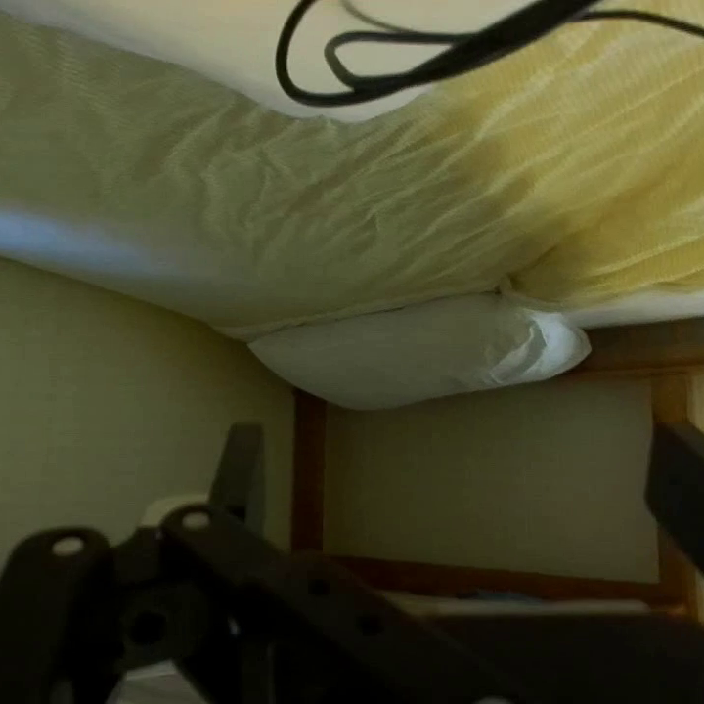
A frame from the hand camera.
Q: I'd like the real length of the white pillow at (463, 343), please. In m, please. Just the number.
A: 0.638
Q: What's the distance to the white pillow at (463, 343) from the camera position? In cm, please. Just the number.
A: 136.5
